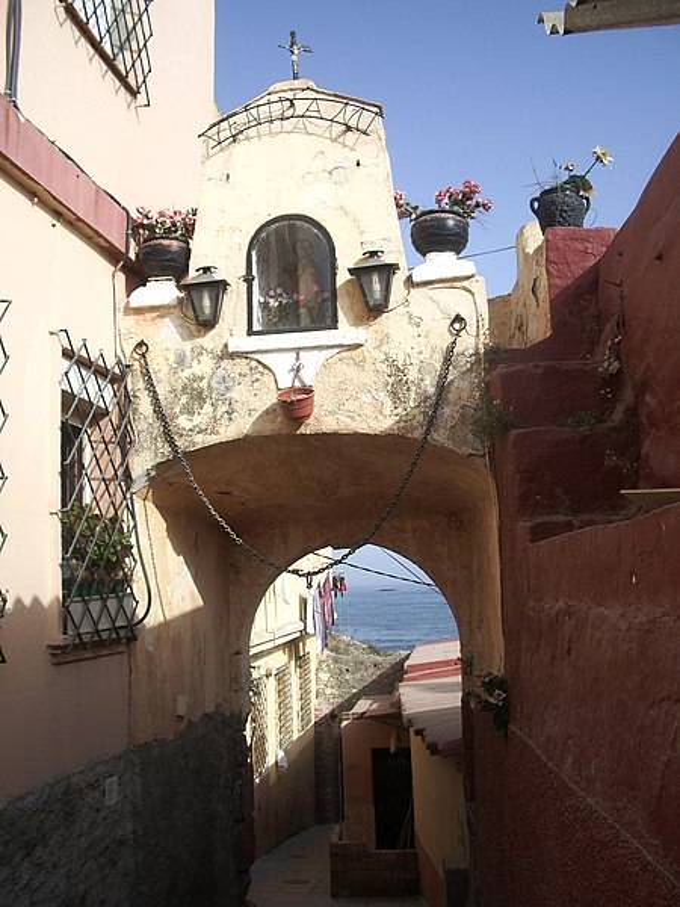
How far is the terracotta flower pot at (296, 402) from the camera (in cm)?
697.3
